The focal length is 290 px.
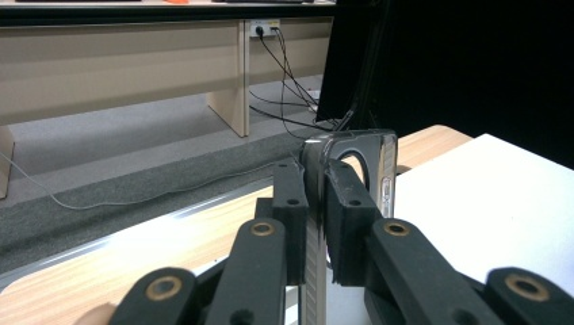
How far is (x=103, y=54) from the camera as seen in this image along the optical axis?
1.22m

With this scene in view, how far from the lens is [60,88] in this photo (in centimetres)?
120.9

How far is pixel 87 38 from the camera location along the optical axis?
3.825ft

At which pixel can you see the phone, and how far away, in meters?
(375, 156), 0.131 meters

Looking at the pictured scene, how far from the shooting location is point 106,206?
1.30 metres

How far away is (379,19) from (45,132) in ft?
6.49

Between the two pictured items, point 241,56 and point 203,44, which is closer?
point 203,44

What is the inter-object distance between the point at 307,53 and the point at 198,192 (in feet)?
3.29

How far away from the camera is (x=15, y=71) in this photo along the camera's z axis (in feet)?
3.63

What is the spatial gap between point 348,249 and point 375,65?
143.4cm

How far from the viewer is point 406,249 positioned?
6.4 cm

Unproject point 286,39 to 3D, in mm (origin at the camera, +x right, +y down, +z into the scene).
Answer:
(-3, -668, 1594)

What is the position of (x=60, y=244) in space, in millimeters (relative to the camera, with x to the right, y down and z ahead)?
(-876, 315, 1126)

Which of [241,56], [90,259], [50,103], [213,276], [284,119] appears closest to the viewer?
[213,276]

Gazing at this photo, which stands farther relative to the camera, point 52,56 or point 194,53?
point 194,53

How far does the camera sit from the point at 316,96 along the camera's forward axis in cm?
208.8

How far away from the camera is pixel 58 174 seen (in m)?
1.45

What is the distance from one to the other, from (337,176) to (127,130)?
2.01 meters
